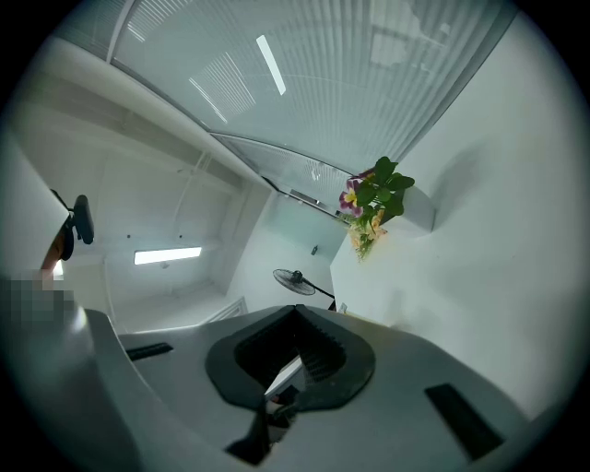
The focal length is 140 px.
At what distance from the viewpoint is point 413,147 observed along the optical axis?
36.1 cm

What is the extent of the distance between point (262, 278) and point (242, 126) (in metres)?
2.945

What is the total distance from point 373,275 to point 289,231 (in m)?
2.684

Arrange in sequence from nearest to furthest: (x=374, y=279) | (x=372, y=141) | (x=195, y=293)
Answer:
(x=374, y=279) < (x=372, y=141) < (x=195, y=293)

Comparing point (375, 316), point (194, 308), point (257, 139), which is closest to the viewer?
point (375, 316)

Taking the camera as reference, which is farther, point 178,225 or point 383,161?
point 178,225

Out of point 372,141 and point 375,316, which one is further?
point 372,141

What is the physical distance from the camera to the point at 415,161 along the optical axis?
296 mm

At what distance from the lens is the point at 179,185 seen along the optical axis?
1906 millimetres

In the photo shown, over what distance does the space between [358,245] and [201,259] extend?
3.792 m

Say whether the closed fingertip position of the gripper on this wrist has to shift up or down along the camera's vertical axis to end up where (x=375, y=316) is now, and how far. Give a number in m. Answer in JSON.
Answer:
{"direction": "down", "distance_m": 0.089}

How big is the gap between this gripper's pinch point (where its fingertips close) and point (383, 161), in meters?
0.201

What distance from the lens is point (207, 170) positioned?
2.307m

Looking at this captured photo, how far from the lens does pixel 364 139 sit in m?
0.471

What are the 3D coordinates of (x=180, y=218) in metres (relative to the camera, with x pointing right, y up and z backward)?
(-2.234, 0.383, -2.209)

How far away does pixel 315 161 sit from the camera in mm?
860

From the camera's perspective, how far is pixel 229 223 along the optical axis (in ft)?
11.004

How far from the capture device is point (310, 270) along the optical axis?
2.875 m

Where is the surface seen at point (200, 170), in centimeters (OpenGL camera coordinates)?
(-169.8, 120.0, -203.6)

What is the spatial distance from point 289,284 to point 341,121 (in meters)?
2.175

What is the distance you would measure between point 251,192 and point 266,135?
2.599m

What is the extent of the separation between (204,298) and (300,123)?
3.889 metres

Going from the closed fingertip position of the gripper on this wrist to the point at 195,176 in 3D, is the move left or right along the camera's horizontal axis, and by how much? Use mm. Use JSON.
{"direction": "left", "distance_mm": 1760}

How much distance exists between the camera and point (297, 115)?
51.0cm

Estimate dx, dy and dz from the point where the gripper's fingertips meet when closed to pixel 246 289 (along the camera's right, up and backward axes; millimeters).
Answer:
(-1239, -1217, -3140)

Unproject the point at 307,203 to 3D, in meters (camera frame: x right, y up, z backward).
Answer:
(0.223, 0.728, -2.867)

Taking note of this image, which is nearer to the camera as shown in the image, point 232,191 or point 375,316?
point 375,316
